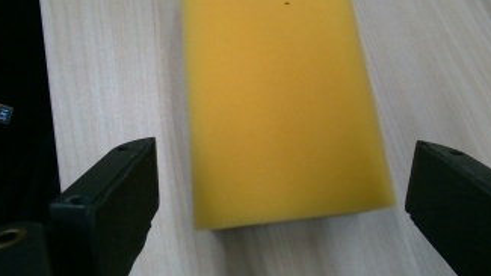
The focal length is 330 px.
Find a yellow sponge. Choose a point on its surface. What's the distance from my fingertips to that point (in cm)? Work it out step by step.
Where the fingertips would meet: pixel (276, 150), depth ≈ 11.2 cm
Yellow sponge: pixel (289, 162), depth ≈ 11.5 cm
Ahead = object depth - fingertip depth = 11.5 - 11.2 = 0.3 cm
Right of the fingertips ≈ 0.5 cm
Down from the fingertips ≈ 0.4 cm
Distance = sqrt(ahead^2 + right^2 + down^2) = sqrt(0.3^2 + 0.5^2 + 0.4^2) = 0.7 cm
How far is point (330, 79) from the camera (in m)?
0.123
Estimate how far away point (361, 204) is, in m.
0.112
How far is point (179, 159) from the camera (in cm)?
14.9
